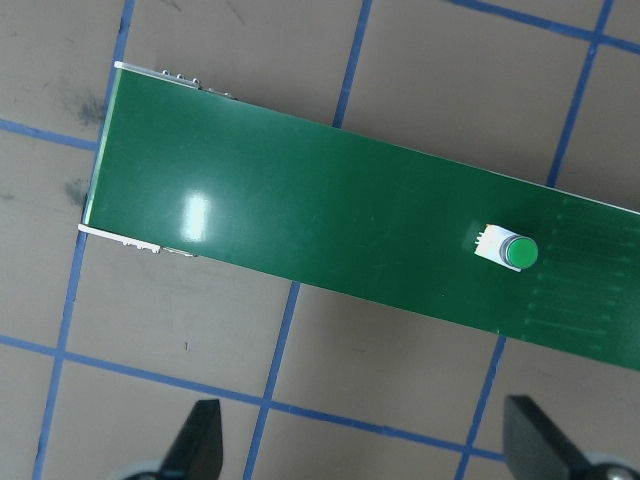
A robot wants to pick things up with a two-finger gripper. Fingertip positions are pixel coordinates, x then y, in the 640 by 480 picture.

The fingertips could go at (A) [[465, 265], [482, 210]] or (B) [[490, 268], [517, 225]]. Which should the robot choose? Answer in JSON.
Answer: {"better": "B", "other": "misses"}

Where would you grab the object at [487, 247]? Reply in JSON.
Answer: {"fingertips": [[496, 275], [516, 221]]}

